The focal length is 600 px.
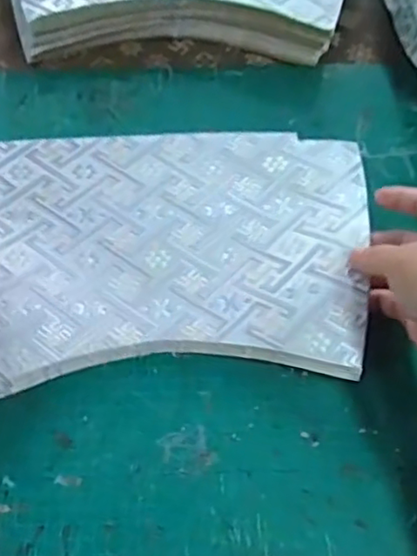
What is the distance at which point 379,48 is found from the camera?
632mm

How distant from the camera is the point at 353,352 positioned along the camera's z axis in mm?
418

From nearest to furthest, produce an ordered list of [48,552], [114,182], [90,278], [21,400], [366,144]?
[48,552]
[21,400]
[90,278]
[114,182]
[366,144]

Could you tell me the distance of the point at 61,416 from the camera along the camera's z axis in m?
0.390

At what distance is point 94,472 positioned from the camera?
0.371 meters

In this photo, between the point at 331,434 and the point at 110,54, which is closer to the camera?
the point at 331,434

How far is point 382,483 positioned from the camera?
38.9cm

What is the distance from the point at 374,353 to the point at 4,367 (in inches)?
10.17

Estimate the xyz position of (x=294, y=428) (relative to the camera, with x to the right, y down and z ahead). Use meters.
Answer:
(0.058, 0.103, 0.405)

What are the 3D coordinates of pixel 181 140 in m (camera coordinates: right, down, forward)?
(-0.025, -0.109, 0.531)

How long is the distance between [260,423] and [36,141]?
29.4 cm

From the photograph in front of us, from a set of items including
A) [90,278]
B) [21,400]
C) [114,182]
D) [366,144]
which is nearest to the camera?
[21,400]

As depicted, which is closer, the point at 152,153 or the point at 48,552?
the point at 48,552

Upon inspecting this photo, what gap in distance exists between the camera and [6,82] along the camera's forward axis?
55.9 centimetres

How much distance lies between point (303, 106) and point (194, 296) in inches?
8.83

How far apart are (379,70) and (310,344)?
302mm

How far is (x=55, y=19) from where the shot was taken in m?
0.555

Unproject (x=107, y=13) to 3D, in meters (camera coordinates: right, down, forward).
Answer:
(-0.092, -0.224, 0.574)

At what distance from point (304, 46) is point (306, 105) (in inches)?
2.12

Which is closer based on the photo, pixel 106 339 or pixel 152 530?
pixel 152 530

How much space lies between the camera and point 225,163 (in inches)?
20.35

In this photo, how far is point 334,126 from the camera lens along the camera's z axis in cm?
56.5

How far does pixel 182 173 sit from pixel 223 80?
0.407 ft
